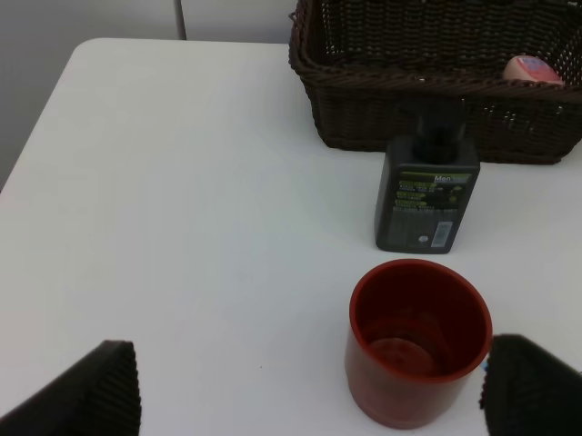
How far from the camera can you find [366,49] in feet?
2.07

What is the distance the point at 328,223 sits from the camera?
493mm

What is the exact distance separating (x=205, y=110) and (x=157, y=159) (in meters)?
0.09

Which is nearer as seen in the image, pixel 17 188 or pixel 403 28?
pixel 17 188

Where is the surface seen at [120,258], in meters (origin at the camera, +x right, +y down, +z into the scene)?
(-0.142, 0.036, 0.466)

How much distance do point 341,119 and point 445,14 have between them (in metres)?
0.20

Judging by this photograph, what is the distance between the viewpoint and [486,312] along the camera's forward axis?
1.101 feet

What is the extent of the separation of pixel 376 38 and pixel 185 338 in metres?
0.40

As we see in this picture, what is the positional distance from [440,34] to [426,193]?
11.10 inches

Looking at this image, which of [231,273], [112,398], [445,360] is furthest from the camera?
[231,273]

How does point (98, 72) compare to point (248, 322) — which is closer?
point (248, 322)

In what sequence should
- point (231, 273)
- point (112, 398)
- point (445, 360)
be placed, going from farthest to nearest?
point (231, 273), point (445, 360), point (112, 398)

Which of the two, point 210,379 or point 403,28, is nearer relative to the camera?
point 210,379

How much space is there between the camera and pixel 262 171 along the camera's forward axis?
536 mm

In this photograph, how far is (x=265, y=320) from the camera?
42.9 cm

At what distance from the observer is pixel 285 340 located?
0.42 meters

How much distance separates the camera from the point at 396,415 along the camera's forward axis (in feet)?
1.17

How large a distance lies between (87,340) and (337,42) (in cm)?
41.0

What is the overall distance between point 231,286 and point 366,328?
117 mm

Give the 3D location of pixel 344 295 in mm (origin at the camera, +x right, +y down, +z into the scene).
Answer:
(44, 65, 445)

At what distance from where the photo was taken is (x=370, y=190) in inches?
20.49

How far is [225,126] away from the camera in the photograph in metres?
0.58

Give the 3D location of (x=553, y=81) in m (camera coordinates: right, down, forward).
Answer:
(0.251, -0.128, 0.533)
